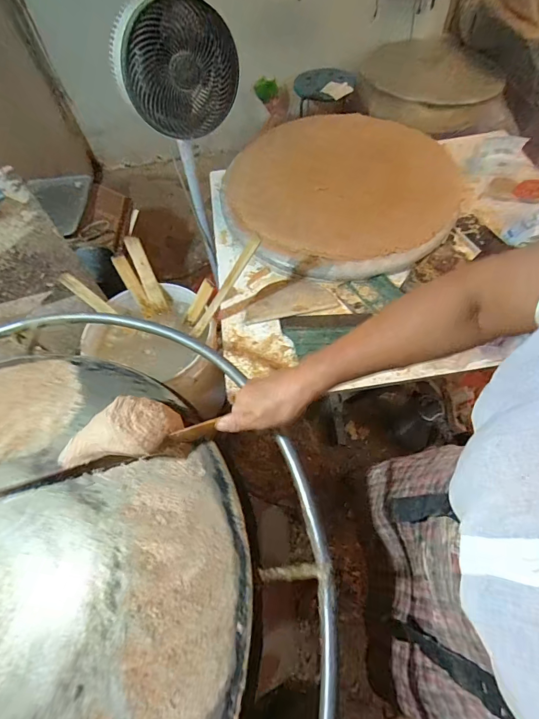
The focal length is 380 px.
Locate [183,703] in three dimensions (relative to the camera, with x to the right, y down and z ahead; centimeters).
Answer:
(-8.3, 33.2, 39.6)

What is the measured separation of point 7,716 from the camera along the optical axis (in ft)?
1.305

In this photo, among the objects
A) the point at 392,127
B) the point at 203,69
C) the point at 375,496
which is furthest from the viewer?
the point at 392,127

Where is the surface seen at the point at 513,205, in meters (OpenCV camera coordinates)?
(0.656, -0.416, 0.976)

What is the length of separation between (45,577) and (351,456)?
105.9 centimetres

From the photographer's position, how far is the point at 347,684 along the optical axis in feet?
3.552

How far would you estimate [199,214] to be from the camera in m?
1.331

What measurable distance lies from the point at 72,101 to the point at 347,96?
1.501m

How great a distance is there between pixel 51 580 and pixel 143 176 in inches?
87.91

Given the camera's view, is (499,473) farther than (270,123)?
No

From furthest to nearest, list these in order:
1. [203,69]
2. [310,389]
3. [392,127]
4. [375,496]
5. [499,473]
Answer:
[392,127]
[203,69]
[375,496]
[310,389]
[499,473]

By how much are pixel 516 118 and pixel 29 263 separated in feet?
7.225

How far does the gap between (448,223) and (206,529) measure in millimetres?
893

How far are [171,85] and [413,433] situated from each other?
4.136 ft

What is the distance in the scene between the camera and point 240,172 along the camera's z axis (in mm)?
1061

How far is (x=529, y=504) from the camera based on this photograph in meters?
0.249

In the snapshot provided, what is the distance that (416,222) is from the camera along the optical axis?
93.7cm

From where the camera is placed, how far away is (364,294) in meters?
0.860

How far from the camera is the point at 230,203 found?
102.1cm

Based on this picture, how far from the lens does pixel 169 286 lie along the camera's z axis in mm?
912

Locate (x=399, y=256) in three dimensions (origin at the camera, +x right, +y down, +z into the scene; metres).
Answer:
(0.307, -0.245, 0.874)

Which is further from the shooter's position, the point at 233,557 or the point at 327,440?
the point at 327,440
